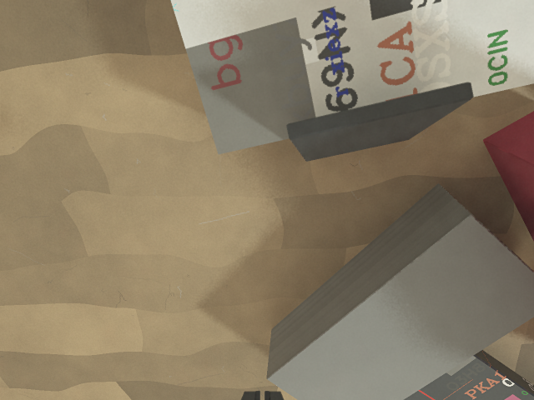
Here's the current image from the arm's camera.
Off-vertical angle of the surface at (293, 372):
90 degrees
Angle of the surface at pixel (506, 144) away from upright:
0 degrees
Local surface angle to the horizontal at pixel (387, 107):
22 degrees
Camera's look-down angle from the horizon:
66 degrees
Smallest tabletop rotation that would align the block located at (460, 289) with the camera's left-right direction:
50 degrees
